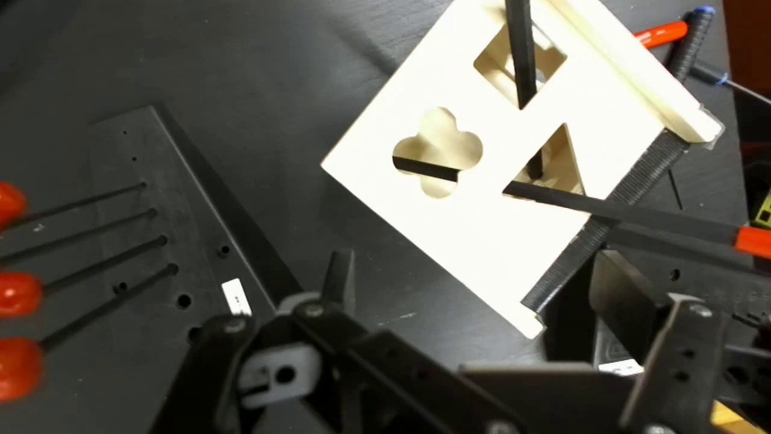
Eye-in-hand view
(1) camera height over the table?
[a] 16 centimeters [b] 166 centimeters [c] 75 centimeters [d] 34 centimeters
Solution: d
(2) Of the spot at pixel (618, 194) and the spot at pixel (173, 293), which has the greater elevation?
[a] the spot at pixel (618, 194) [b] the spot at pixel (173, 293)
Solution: a
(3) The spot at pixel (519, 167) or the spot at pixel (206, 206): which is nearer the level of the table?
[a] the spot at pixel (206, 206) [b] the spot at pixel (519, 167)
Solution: a
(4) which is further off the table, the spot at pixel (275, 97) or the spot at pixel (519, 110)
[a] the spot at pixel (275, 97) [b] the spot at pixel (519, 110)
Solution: b
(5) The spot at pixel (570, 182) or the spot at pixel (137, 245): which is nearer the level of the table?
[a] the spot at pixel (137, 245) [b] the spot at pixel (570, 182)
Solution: a
